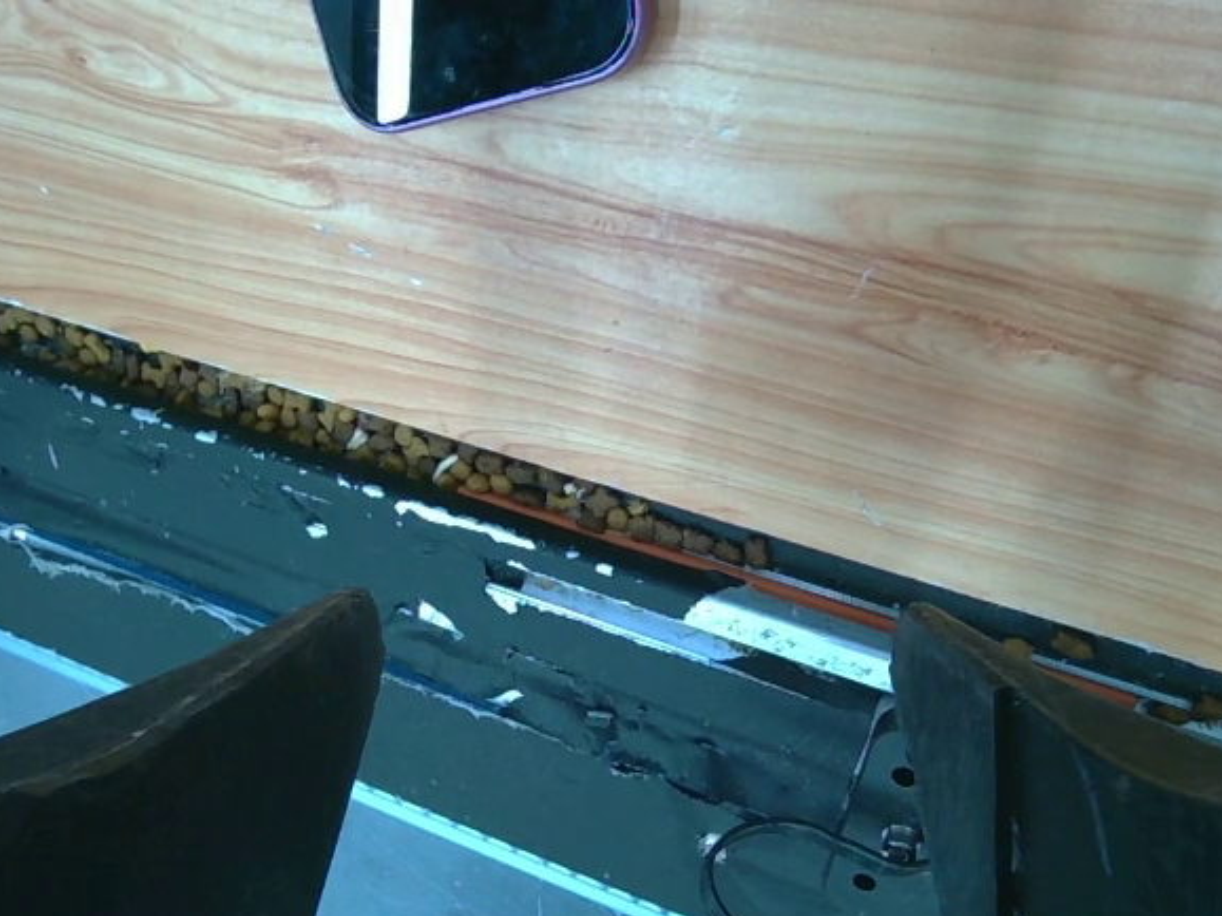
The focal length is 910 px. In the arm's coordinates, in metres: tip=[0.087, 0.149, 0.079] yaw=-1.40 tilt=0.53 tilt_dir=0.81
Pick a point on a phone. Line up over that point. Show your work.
Phone: at (437, 62)
Spot straight below the gripper: (744, 456)
Error right in the image ~ -0.061 m
Error up in the image ~ 0.083 m
Image right, in the arm's axes = (cos(yaw), sin(yaw)) = (cos(-1.40), sin(-1.40)) = (0.170, -0.985)
Image up, in the arm's axes = (-sin(yaw), cos(yaw)) = (0.985, 0.170)
Move = error right * image right + error up * image up = -0.061 * (0.170, -0.985) + 0.083 * (0.985, 0.170) = (0.071, 0.074) m
New position = tip + move = (0.087, 0.149) + (0.071, 0.074) = (0.158, 0.223) m
Distance to move = sqrt(0.071**2 + 0.074**2) = 0.103 m
Lined up before the move (within 0.02 m)? 0.103 >= 0.02, so no
